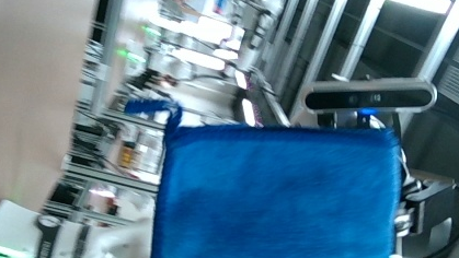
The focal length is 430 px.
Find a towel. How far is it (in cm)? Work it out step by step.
Location: (271, 237)
Endpoints: (152, 237), (392, 253)
Size in the image = √((392 − 152)² + (253 − 237)²) = 241 px
Actual size ≈ 11.1 cm
Depth = focal length × actual size / size in the image = 430 × 11.1 / 241 = 19.8 cm
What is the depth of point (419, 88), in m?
0.33
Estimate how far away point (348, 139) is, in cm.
19.4
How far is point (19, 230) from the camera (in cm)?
94.6
